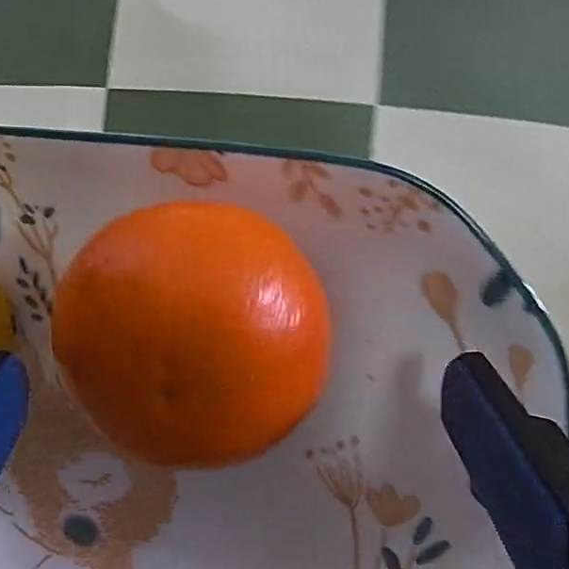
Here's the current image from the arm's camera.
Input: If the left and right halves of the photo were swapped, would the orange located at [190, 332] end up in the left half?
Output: No.
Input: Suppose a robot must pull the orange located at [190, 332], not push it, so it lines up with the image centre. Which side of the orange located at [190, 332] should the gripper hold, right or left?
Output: Right.
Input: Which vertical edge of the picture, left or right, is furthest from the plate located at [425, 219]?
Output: Left.
